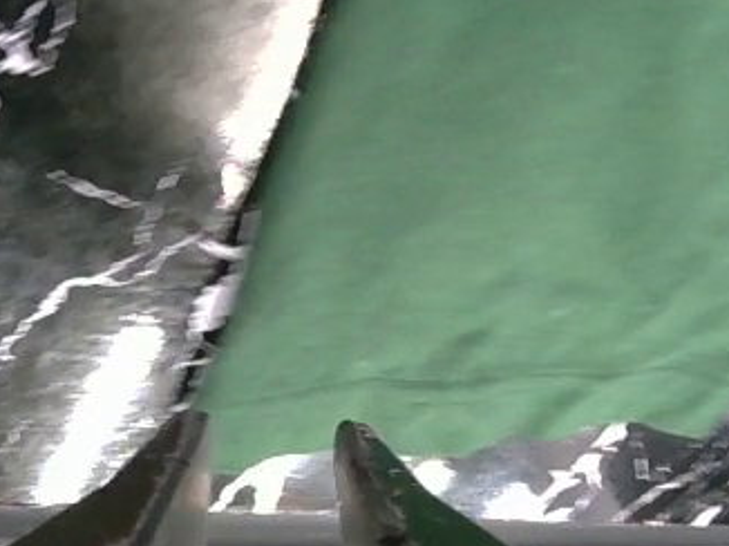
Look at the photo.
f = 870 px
Could you estimate how much farther the point at (495, 269) is from the camera than the point at (25, 394) (cm)? Roughly is fine. Format: JSON
=> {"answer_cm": 3}
Quick one: depth of the point at (367, 287) (cm)? Roughly is fine. Format: JSON
=> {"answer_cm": 18}
Which one is more distant from the lens: the point at (108, 435) or the point at (457, 479)? Format: JSON
=> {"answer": "point at (457, 479)"}
Quick one: depth of the point at (222, 298) (cm)? Roughly is fine. Format: JSON
=> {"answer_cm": 17}
